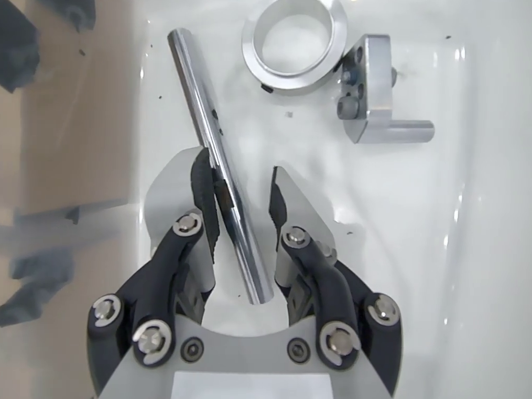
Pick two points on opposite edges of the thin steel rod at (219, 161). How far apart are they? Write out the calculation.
Physical span ≈ 15.0 cm
Edges: (179, 28), (263, 303)
Span in pixels = √((263 − 179)² + (303 − 28)²) = 288 px
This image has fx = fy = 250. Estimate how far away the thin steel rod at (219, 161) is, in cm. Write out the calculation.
Depth = focal length × physical span / span in pixels = 250 × 15.0 / 288 = 13.0 cm
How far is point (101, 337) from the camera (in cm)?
6.3
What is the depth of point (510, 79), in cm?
10.0
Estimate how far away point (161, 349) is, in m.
0.056
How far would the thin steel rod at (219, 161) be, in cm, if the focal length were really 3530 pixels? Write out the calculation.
Depth = focal length × physical span / span in pixels = 3530 × 15.0 / 288 = 183.9 cm
